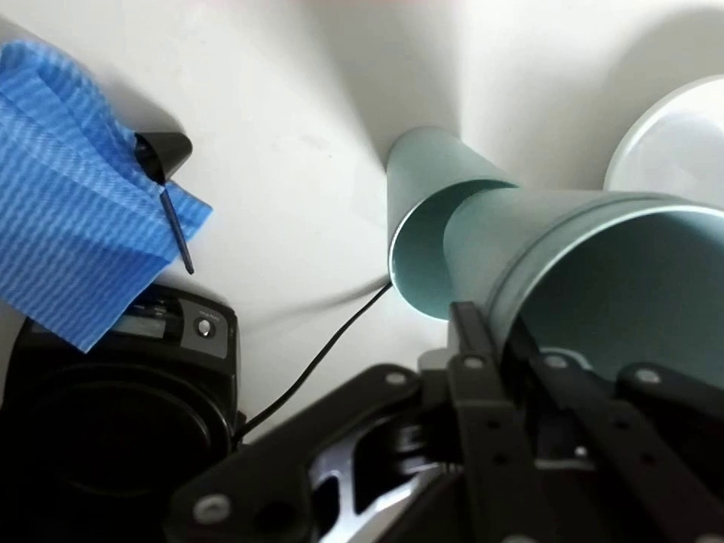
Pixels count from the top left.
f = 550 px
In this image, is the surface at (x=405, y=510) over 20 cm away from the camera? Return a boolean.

False

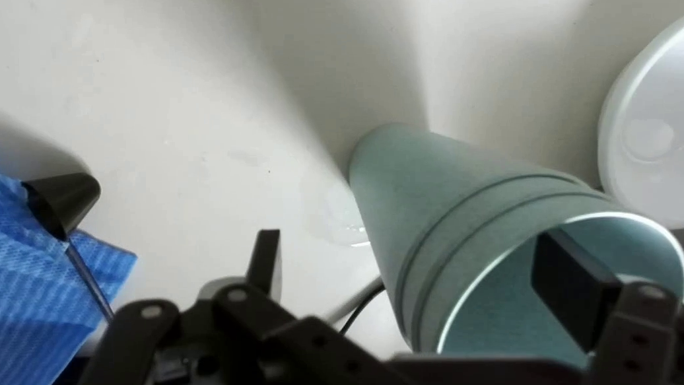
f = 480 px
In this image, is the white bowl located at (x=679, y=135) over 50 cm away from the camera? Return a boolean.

False

